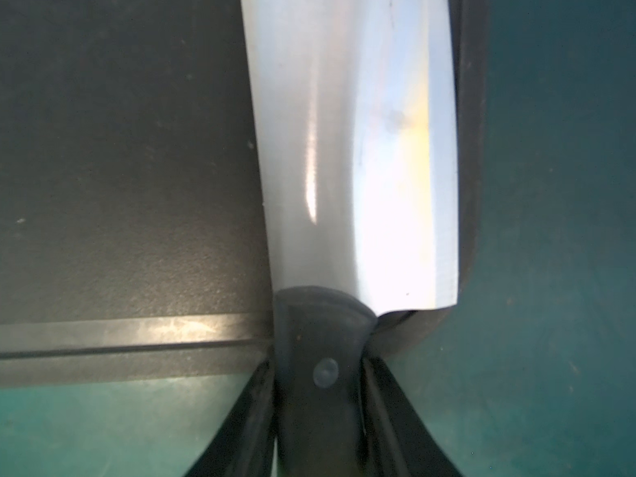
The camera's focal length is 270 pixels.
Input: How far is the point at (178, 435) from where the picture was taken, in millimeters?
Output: Its depth is about 102 millimeters.
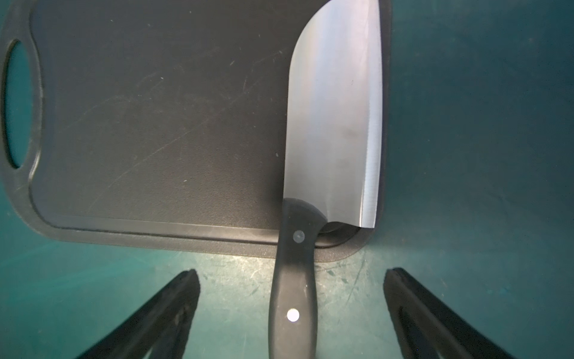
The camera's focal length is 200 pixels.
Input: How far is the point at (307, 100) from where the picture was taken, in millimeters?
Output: Its depth is about 149 millimeters.
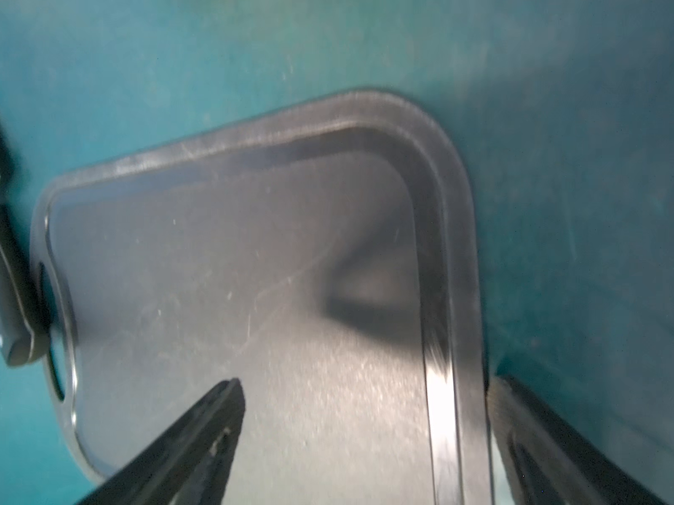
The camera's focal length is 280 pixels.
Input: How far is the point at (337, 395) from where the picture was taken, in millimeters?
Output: Its depth is about 125 millimeters.
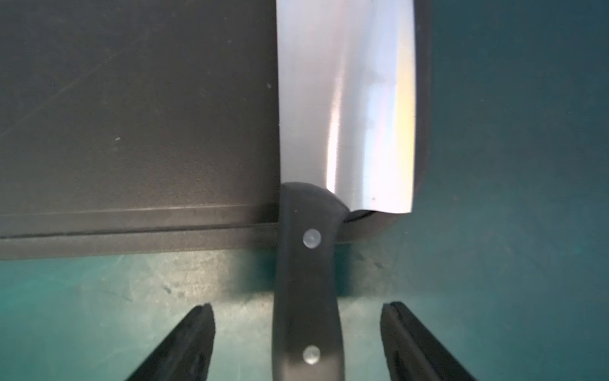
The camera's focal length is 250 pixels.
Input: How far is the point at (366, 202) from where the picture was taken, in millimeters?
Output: Its depth is about 123 millimeters.
